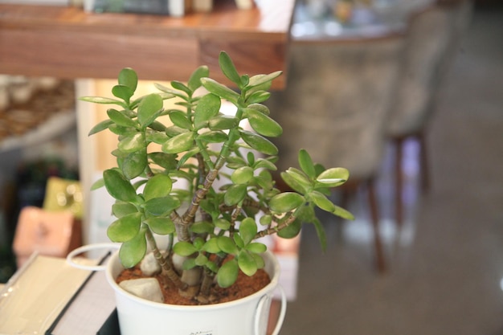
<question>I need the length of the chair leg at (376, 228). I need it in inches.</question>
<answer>Maybe 12 in.</answer>
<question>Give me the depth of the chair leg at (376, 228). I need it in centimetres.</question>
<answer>About 327 cm.</answer>
